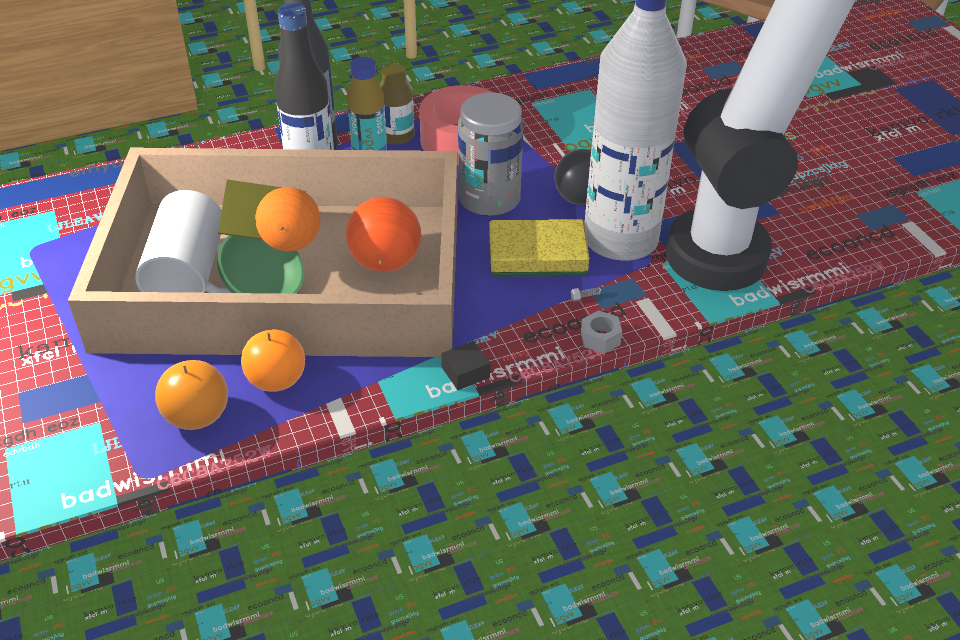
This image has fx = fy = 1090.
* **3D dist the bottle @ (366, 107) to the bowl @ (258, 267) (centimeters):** 24.3
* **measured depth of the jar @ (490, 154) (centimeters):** 122.8
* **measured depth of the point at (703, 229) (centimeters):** 118.7
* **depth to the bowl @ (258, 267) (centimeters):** 119.8
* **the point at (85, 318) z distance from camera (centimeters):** 109.4
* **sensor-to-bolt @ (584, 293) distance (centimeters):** 118.9
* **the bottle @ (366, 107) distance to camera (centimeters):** 129.4
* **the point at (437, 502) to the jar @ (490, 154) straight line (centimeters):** 72.3
